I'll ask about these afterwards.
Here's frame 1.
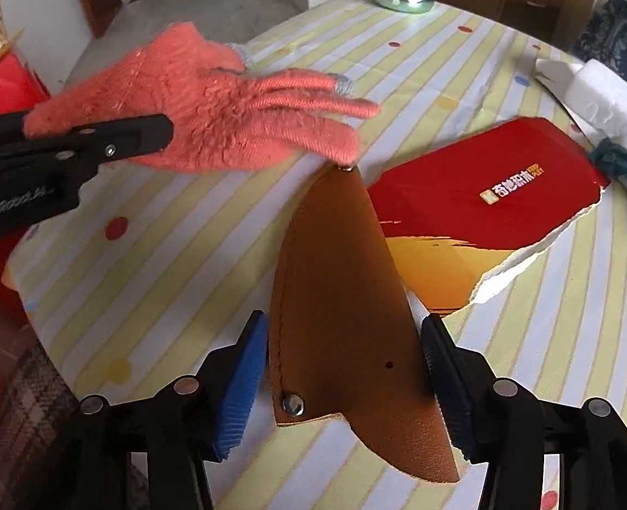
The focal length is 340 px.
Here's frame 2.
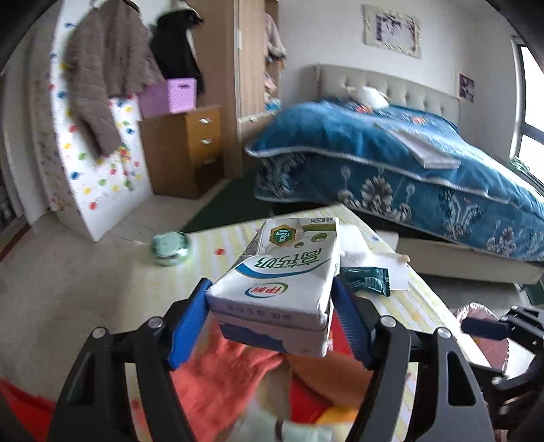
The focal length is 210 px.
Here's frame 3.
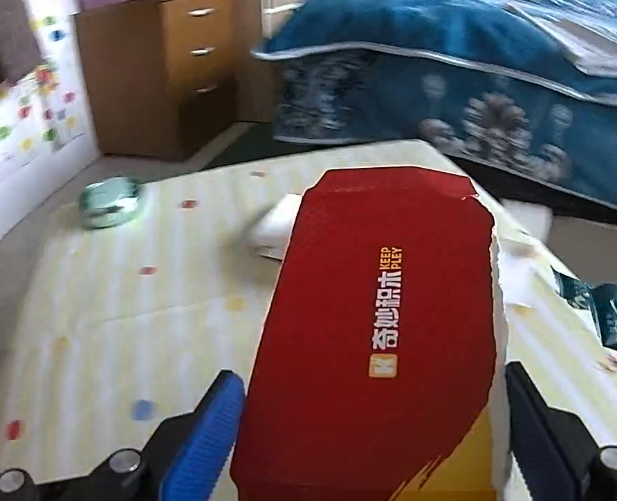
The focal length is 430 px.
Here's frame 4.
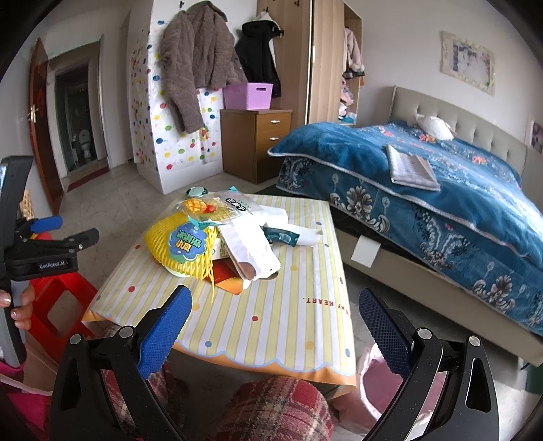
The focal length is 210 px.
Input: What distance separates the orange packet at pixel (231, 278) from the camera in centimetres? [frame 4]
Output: 35 cm
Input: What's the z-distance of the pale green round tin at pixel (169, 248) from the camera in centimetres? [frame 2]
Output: 30 cm
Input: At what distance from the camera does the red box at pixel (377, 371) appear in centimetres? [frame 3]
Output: 11 cm
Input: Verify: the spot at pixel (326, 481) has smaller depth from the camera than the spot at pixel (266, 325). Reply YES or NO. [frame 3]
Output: YES
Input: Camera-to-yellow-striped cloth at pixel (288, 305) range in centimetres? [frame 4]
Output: 32 cm
